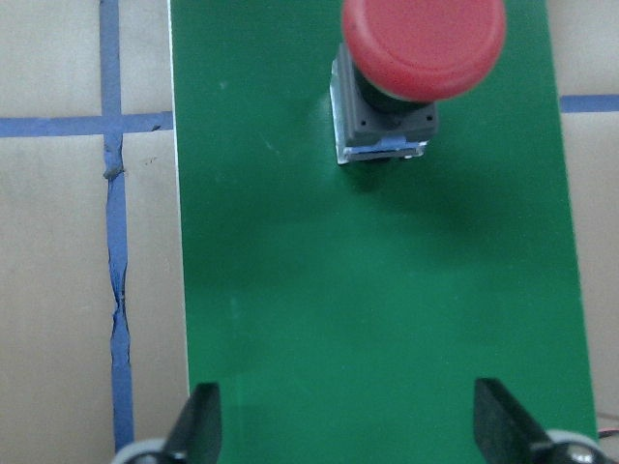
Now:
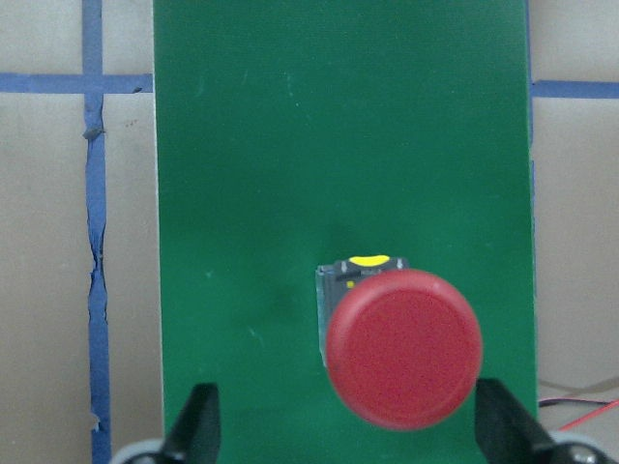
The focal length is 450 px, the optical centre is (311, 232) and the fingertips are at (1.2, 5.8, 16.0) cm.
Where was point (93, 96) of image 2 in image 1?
[112, 136]
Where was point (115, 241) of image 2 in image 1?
[137, 280]
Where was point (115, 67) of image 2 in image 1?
[134, 106]
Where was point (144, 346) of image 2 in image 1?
[170, 390]
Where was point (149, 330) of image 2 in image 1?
[174, 372]
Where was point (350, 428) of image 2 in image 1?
out of view
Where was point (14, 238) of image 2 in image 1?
[35, 282]
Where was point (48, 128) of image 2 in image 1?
[69, 169]
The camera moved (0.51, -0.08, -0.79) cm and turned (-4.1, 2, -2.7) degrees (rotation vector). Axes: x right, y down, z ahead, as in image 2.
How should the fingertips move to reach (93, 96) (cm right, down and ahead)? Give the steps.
In image 1: (112, 136)
Lens distortion: small
Corrected for the turn = (112, 136) rotated by (4.1, -2, 2.7) degrees = (95, 90)
Shift in y = 90 - 96 = -6 px, too small to triangulate
Depth ≈ 23.8 cm
Right of the camera = (x - centre x) × depth / focal length = (93 - 311) × 23.8 / 450 = -11.5 cm
Down from the camera = (y - centre y) × depth / focal length = (96 - 232) × 23.8 / 450 = -7.2 cm
Offset = (right, down, depth) - fingertips = (-11.5, -7.2, 23.8) - (1.2, 5.8, 16.0) = (-12.7, -13.0, 7.8) cm
Is that point where the fingertips would close? no
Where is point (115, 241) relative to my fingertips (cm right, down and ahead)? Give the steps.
In image 1: (137, 280)
Lens distortion: small
Corrected for the turn = (137, 280) rotated by (4.1, -2, 2.7) degrees = (118, 239)
Shift in x = 118 - 115 = 3 px, too small to triangulate
Depth ≈ 23.9 cm
Right of the camera = (x - centre x) × depth / focal length = (115 - 311) × 23.9 / 450 = -10.4 cm
Down from the camera = (y - centre y) × depth / focal length = (241 - 232) × 23.9 / 450 = 0.5 cm
Offset = (right, down, depth) - fingertips = (-10.4, 0.5, 23.9) - (1.2, 5.8, 16.0) = (-11.6, -5.3, 7.9) cm
Is that point where the fingertips would close? no
